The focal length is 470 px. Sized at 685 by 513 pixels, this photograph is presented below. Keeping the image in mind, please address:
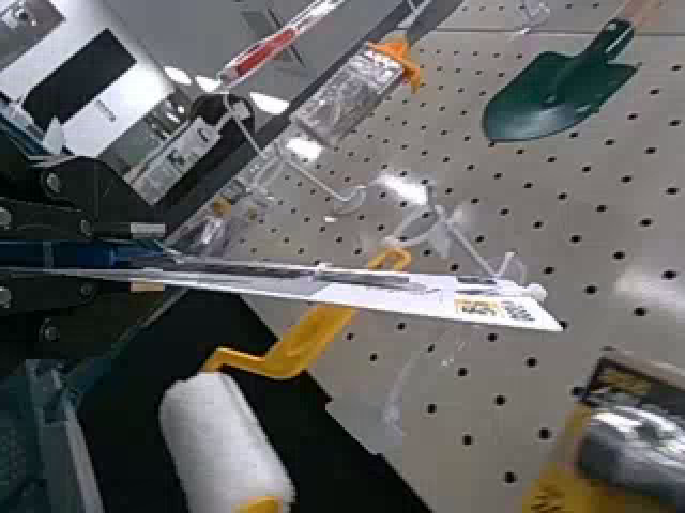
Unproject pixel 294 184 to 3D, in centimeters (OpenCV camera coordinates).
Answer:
(-5.4, -8.1, 52.7)

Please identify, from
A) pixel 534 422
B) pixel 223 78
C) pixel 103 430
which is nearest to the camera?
pixel 534 422

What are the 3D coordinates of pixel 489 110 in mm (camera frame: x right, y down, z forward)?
(88, -88, 276)

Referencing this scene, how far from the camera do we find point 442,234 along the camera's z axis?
26.1cm

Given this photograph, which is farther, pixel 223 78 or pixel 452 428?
pixel 223 78

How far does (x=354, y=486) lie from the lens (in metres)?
0.29

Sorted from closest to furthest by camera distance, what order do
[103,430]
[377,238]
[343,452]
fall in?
1. [343,452]
2. [377,238]
3. [103,430]

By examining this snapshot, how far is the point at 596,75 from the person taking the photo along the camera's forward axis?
0.881 feet

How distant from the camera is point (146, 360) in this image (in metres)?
0.51

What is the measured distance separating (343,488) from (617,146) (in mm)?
305

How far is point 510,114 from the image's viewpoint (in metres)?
0.27

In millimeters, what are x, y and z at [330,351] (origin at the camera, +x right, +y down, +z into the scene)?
(-9, 72, 352)

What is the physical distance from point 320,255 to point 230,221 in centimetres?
9.7

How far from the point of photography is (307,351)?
23.2 centimetres

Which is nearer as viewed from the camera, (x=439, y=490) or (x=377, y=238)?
(x=439, y=490)

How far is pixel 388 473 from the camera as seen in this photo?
0.937 feet

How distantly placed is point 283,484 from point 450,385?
0.12 metres

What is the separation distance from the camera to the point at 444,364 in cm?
29.8

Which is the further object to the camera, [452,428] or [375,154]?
[375,154]

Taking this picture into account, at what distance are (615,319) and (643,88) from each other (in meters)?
0.21

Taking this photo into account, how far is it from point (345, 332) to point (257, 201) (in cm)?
12.5

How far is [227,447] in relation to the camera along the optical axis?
0.21m

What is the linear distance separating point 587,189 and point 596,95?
8.5 centimetres
